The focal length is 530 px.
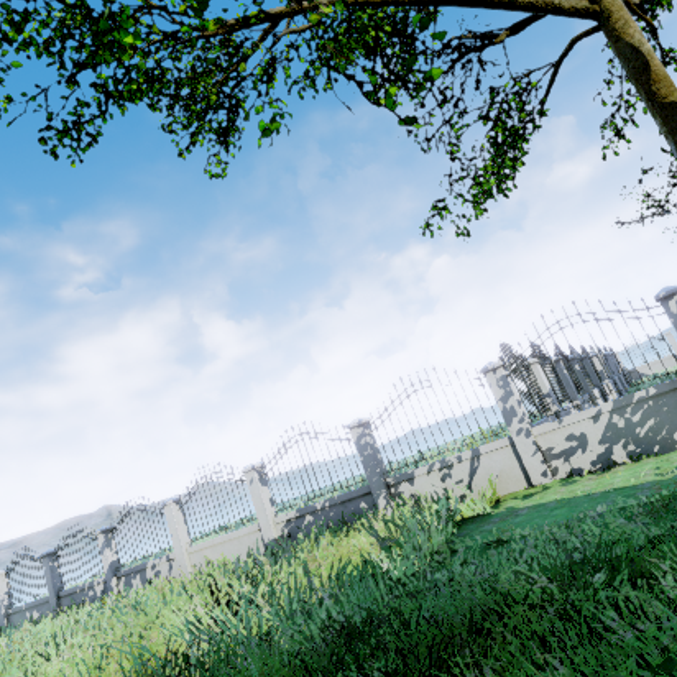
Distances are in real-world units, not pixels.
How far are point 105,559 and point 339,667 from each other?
14.3 m

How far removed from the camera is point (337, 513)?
38.8ft

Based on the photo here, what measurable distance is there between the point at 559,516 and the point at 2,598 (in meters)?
20.4

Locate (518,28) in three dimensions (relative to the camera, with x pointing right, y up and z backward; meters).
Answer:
(6.56, 11.34, -18.79)

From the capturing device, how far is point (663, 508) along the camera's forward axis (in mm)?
5268

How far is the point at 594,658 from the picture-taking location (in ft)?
9.23

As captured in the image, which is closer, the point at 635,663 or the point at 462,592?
the point at 635,663

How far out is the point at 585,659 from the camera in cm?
309

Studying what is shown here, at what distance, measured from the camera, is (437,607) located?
452 centimetres

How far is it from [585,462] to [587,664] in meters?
6.85

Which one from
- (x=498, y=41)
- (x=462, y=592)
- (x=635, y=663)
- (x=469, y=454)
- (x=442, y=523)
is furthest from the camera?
(x=498, y=41)

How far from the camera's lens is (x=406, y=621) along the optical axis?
14.9ft

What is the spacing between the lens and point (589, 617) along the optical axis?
10.5ft

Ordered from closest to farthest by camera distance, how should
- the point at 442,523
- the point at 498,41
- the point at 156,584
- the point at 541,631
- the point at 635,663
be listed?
the point at 635,663
the point at 541,631
the point at 442,523
the point at 156,584
the point at 498,41

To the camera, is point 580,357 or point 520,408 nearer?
point 520,408

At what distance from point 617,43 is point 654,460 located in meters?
14.2

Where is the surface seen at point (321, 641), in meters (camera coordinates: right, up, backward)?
(-0.15, -2.60, -4.65)

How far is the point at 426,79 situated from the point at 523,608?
5.39 m

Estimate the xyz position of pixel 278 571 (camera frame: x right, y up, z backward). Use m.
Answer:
(-0.92, -3.52, -8.16)

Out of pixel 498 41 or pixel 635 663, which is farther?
pixel 498 41

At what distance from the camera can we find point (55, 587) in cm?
1730

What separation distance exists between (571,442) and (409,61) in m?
6.89

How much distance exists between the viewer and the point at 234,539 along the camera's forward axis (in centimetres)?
1341
